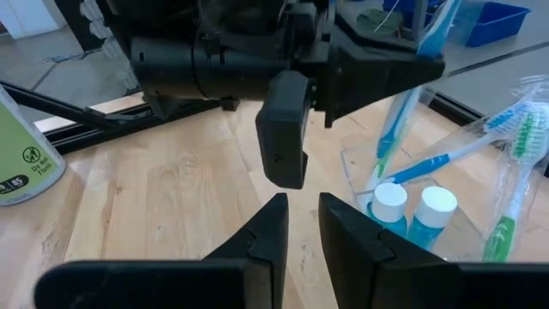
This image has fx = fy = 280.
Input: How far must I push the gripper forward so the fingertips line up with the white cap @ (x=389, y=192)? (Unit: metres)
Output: ~0.083 m
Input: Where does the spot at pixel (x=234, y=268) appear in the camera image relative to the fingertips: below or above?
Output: below
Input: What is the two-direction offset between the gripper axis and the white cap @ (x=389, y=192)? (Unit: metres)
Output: 0.072 m right; 0.040 m down
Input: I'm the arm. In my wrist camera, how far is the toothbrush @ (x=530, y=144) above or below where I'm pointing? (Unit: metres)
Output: 0.012 m up
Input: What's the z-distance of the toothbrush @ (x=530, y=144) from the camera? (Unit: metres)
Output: ~0.140 m
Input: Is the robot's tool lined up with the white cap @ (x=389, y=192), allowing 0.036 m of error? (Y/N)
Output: N
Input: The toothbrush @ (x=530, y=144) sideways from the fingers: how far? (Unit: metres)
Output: 0.119 m right
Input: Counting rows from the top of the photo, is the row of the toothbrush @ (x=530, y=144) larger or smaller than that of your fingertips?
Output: smaller
